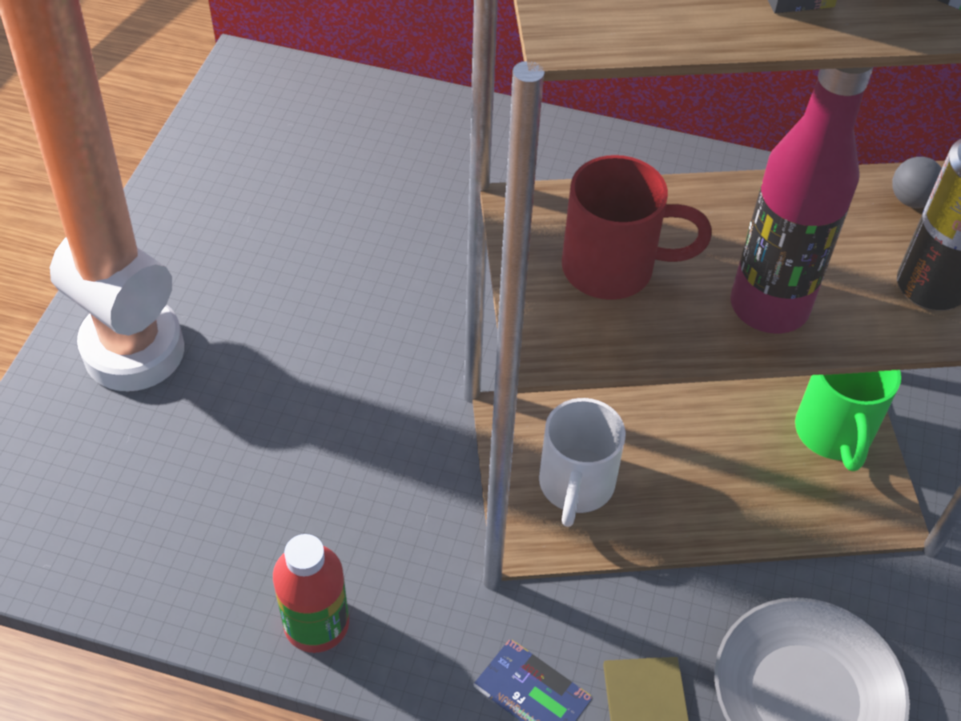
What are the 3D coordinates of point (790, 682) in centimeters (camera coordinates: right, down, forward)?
(26.1, 27.1, 108.8)

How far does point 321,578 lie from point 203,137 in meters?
0.644

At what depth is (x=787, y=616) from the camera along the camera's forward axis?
1.110 meters

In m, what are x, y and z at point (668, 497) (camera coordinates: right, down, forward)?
(0.173, 0.126, 1.190)

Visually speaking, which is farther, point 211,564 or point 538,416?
point 538,416

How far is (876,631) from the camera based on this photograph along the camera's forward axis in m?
1.122

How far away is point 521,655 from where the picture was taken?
1.099m

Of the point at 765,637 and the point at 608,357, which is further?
the point at 765,637

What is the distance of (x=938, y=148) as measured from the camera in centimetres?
140.7

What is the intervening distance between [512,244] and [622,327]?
0.193m

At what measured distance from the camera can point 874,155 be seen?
143.9 cm

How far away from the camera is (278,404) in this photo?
1.250 metres

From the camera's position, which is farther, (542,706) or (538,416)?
(538,416)

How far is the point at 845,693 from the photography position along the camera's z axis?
1083 mm

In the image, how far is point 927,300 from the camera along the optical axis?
37.36 inches

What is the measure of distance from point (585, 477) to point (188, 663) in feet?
1.225

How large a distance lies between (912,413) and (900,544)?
0.155 m
